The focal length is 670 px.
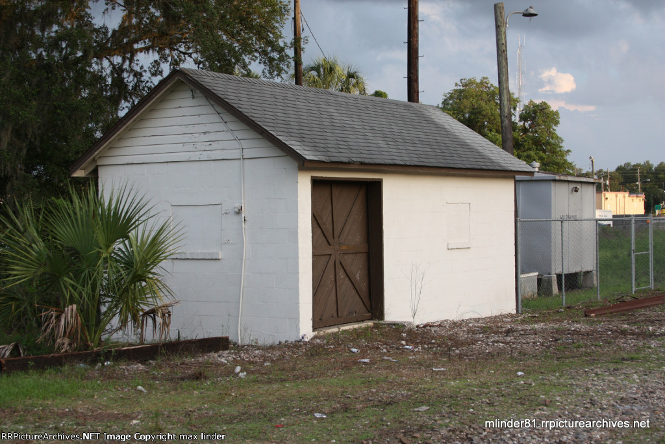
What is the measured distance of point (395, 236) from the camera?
468 inches

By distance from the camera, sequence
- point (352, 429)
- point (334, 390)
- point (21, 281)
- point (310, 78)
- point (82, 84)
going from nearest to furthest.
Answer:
point (352, 429) < point (334, 390) < point (21, 281) < point (82, 84) < point (310, 78)

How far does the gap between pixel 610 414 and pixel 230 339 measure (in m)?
6.42

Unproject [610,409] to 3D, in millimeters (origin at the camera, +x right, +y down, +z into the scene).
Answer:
(2527, 1698, 6094)

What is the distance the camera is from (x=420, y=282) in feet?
40.4

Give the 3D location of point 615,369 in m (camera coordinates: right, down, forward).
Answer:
(3.27, 1.70, 7.75)

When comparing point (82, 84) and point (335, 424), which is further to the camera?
point (82, 84)

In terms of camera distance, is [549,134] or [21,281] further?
[549,134]

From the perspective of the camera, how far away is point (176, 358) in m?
8.99

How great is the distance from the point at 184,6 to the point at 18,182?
7.10m

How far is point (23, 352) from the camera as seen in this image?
8.80 meters

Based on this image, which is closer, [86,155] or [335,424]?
[335,424]

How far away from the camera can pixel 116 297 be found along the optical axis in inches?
351

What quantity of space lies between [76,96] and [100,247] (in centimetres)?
899

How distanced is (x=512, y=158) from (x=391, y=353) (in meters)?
6.92

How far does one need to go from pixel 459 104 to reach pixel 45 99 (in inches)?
1509

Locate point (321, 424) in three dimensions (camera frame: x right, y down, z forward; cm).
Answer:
(-10, 176, 585)

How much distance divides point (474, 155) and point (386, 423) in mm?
8993

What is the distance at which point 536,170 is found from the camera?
53.7 feet

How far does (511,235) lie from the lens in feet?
47.6

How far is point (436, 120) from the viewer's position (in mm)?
15250

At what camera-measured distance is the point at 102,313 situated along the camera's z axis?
9391mm

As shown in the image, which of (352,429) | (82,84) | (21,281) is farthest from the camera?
(82,84)
